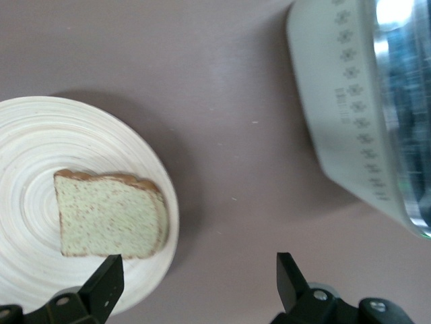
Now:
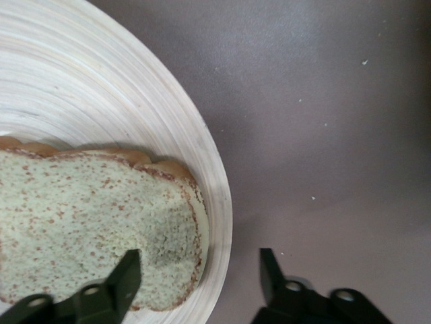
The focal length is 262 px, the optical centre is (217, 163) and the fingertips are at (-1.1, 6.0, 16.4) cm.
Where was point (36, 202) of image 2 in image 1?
[80, 202]
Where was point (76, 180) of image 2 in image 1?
[99, 191]
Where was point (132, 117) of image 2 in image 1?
[126, 159]
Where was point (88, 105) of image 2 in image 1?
[105, 153]
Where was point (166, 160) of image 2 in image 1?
[143, 180]
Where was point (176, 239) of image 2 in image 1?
[148, 219]
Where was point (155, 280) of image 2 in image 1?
[140, 242]
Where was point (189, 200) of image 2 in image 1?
[154, 200]
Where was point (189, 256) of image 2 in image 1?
[155, 228]
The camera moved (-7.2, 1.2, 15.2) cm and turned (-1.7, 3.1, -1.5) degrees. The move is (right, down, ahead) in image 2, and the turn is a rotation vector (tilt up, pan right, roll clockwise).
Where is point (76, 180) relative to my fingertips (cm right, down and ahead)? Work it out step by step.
Same point in image 1: (99, 191)
Lens distortion: small
Without the rotation = (99, 191) rotated by (1.7, -3.1, 1.5) degrees = (81, 180)
Shift in x = 81 − 76 = 5 px, too small to triangulate
Depth ≈ 15.6 cm
Right of the camera = (x − centre x) × depth / focal length = (76 − 217) × 15.6 / 262 = -8.4 cm
Down from the camera = (y − centre y) × depth / focal length = (180 − 163) × 15.6 / 262 = 1.0 cm
From the fingertips = (right, down, depth) − fingertips = (-8.4, 1.0, 15.6) − (-1.1, 6.0, 16.4) = (-7.3, -5.0, -0.8) cm
Between the fingers? no
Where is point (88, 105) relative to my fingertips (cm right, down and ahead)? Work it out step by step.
Same point in image 1: (105, 153)
Lens distortion: small
Without the rotation = (105, 153) rotated by (1.7, -3.1, 1.5) degrees = (88, 142)
Shift in y = 142 − 105 = 37 px
Pixels from centre = 142 − 163 = -21 px
Depth = (focal length × move down − pixels from centre × move ahead) / shift = (262 × 1.2 − (-21) × 15.2) / 37 = (314.4 − (-319.2)) / 37 = 633.6 / 37 = 17.1 cm
Right of the camera = (x − centre x) × depth / focal length = (88 − 217) × 17.1 / 262 = -8.4 cm
Down from the camera = (y − centre y) × depth / focal length = (105 − 163) × 17.1 / 262 = -3.8 cm
From the fingertips = (right, down, depth) − fingertips = (-8.4, -3.8, 17.1) − (-1.1, 6.0, 16.4) = (-7.3, -9.8, 0.7) cm
Between the fingers? no
